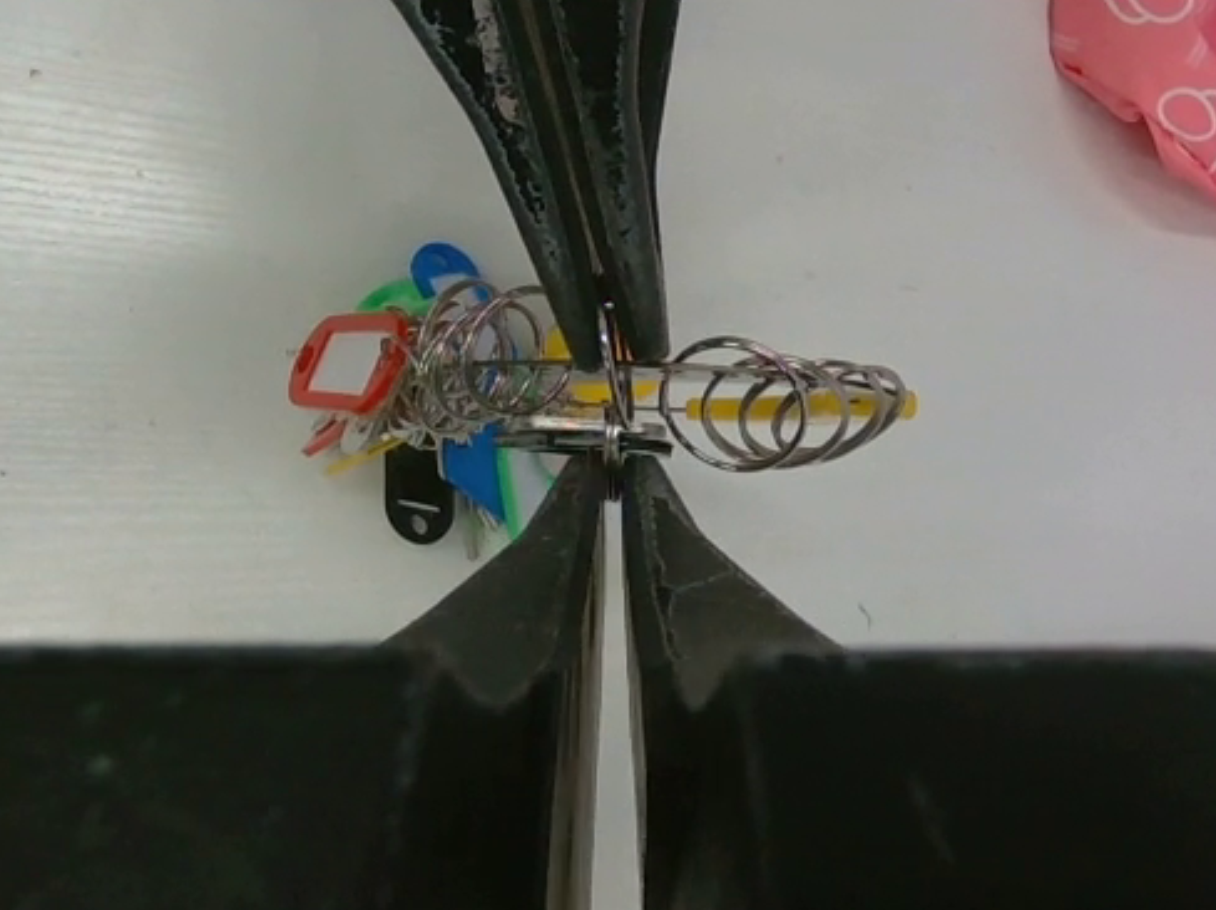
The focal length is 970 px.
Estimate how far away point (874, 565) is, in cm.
35.1
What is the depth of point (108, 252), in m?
0.27
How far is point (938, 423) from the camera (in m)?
0.37
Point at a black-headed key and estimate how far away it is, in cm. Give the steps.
Pixel: (419, 508)
Opposite edges: (384, 496), (453, 496)
Span in pixels = 453 - 384 = 69 px
Real span ≈ 2.0 cm
Distance = focal length × real span / span in pixels = 970 × 2.0 / 69 = 28.1 cm
